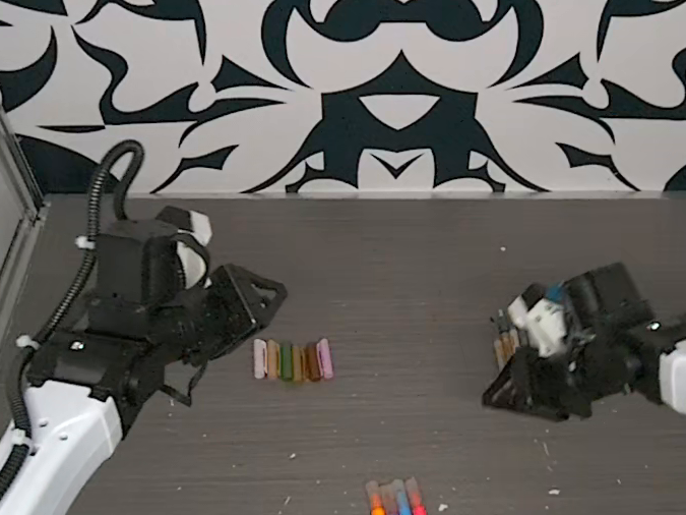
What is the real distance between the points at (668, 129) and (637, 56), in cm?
15.1
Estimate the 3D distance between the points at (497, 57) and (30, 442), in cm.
82.3
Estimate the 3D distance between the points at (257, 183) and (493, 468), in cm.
59.9
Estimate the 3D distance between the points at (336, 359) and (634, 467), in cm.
39.8
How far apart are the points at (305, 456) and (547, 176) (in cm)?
61.1
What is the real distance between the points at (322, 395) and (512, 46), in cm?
54.9
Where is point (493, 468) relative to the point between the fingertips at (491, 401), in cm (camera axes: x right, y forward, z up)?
1.1, 5.3, -9.1
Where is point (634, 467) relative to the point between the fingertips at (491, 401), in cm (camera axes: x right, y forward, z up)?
18.3, 5.0, -8.9
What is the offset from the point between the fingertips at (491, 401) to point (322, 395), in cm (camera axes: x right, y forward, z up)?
-20.1, 12.2, -1.2
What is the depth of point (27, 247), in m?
1.223
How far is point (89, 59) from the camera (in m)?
1.081
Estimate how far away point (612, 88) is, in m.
1.135
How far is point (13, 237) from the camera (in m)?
1.248
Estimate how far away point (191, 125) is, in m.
1.175
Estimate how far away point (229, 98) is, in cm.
114.1
